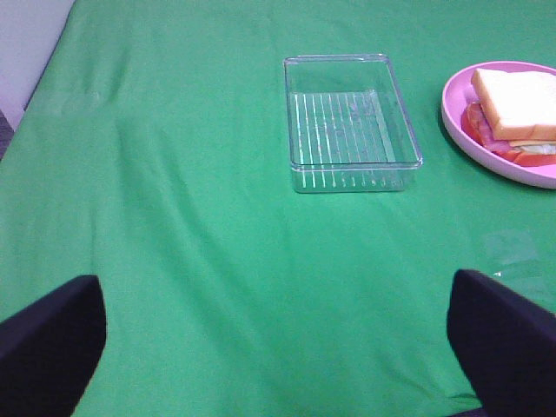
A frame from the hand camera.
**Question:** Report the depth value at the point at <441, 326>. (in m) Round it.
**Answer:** 0.37 meters

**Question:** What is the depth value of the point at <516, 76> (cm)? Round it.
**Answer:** 52 centimeters

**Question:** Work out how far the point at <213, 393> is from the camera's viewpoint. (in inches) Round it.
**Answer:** 13 inches

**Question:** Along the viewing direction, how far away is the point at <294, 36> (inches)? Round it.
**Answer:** 26 inches

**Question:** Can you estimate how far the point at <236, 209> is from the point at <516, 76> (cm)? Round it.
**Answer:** 38 centimeters

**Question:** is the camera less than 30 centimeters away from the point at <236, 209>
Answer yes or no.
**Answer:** No

